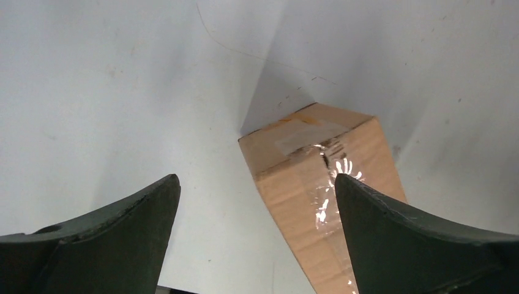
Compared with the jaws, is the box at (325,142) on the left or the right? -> right
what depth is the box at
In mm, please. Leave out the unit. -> 179
